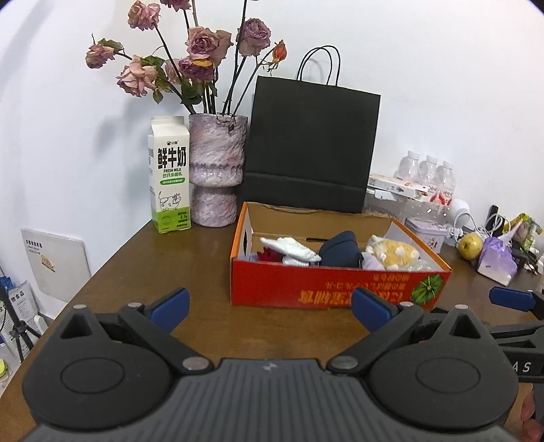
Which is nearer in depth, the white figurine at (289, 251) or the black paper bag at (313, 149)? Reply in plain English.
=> The white figurine, I think.
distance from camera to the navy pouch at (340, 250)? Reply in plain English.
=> Close to 38.5cm.
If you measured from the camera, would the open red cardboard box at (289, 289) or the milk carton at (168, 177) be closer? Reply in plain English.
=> It's the open red cardboard box.
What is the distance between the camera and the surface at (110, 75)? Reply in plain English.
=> 50.2cm from the camera.
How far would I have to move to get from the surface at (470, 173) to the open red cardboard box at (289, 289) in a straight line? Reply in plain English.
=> approx 69.3cm
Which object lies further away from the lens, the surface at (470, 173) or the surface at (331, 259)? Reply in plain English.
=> The surface at (470, 173) is farther.
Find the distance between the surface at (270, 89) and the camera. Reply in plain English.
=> Approximately 44.2cm.
